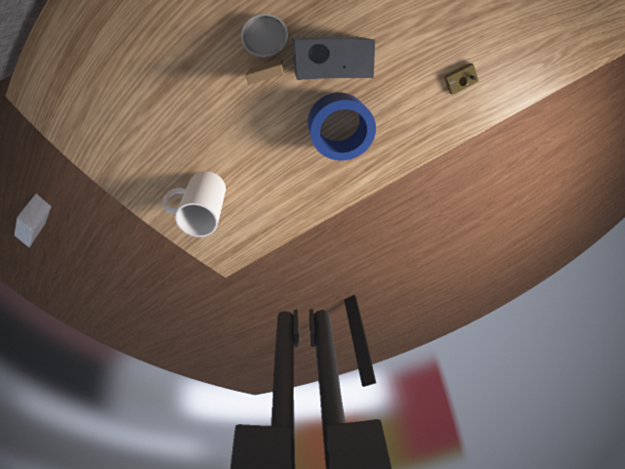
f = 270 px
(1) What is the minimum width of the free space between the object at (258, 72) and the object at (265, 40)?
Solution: roughly 10 mm
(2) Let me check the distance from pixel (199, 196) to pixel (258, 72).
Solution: roughly 218 mm
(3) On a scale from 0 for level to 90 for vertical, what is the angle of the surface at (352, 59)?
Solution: roughly 0 degrees
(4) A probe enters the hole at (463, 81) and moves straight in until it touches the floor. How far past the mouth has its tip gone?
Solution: roughly 9 mm
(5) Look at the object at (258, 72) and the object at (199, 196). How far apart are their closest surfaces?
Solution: roughly 196 mm
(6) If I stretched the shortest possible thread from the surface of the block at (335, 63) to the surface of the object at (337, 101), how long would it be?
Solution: roughly 38 mm
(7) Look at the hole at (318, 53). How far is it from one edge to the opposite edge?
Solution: roughly 28 mm
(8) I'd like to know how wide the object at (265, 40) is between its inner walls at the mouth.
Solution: roughly 61 mm
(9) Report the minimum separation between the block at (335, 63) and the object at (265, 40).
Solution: roughly 7 mm
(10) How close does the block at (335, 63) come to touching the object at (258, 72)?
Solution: roughly 16 mm
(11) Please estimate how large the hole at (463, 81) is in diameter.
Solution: roughly 19 mm
